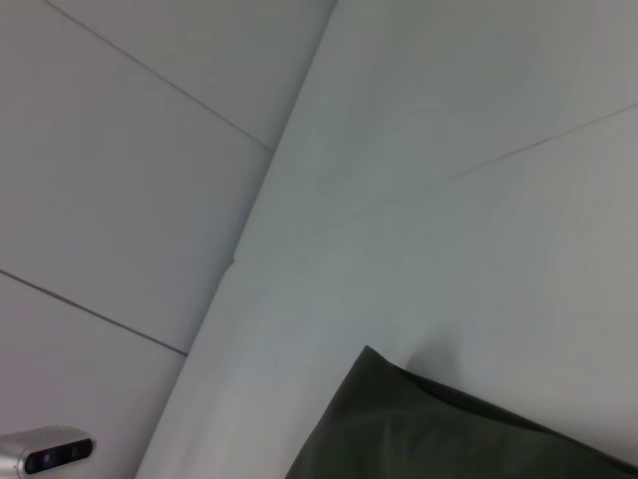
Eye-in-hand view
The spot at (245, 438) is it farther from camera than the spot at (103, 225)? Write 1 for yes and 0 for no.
0

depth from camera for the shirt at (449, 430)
36.2 centimetres

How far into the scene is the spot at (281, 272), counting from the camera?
77.6 centimetres

